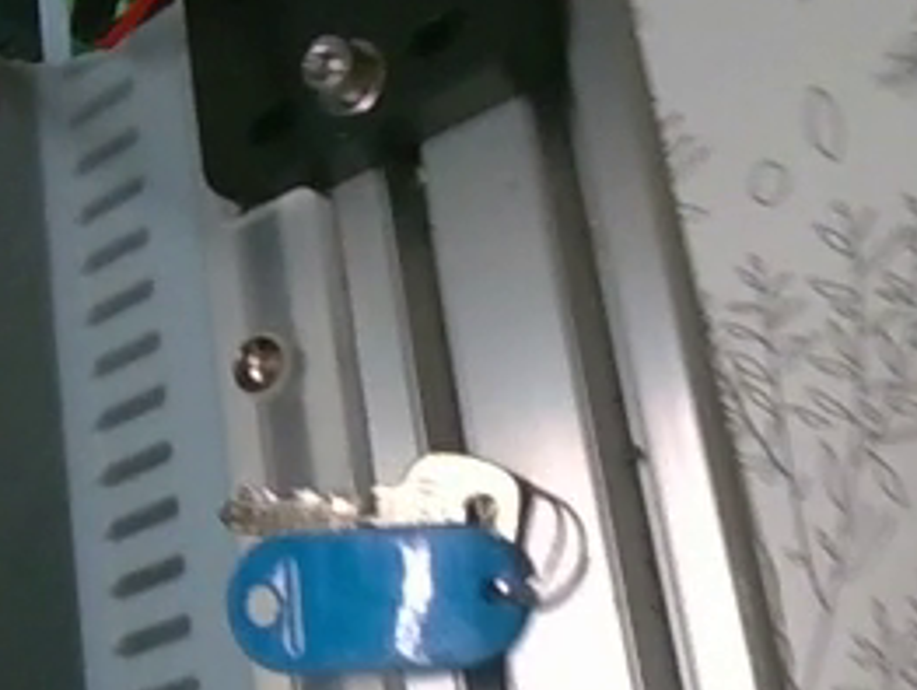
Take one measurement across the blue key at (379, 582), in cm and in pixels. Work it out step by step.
Real size ≈ 2.2 cm
Endpoints: (379, 527), (379, 670)
Size in the image = 670 - 527 = 143 px
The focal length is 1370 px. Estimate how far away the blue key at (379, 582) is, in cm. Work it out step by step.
Depth = focal length · real size / size in the image = 1370 · 2.2 / 143 = 21.1 cm
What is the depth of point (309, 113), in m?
0.229
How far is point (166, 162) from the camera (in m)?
0.258
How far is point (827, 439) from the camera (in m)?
0.187
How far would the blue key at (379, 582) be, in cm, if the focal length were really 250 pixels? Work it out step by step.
Depth = focal length · real size / size in the image = 250 · 2.2 / 143 = 3.8 cm
